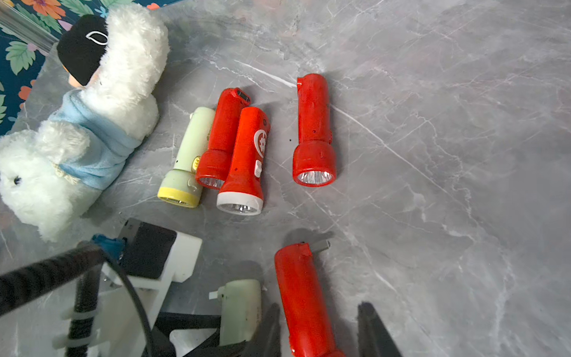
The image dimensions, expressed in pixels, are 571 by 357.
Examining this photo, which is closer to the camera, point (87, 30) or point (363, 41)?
point (363, 41)

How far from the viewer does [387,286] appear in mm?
229

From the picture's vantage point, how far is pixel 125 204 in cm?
40.7

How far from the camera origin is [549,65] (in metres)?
0.223

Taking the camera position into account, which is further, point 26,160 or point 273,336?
point 26,160

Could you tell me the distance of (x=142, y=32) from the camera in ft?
1.065

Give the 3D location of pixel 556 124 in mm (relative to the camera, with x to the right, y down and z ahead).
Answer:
(242, -45, 208)

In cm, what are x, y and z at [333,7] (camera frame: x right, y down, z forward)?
(7.1, -23.0, 36.4)

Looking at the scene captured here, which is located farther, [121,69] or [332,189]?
[121,69]

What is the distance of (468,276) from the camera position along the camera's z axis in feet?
0.672

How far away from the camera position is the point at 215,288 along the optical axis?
303 mm

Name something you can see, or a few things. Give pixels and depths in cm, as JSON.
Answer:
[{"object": "white bear", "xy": [88, 123], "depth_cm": 34.8}]

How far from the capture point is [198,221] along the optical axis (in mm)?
342

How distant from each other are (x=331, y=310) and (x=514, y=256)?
0.159 metres

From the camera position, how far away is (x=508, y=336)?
0.603 ft

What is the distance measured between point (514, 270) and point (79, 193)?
48.9 centimetres

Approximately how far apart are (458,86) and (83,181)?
0.471 m

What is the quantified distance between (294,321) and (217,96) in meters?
0.309
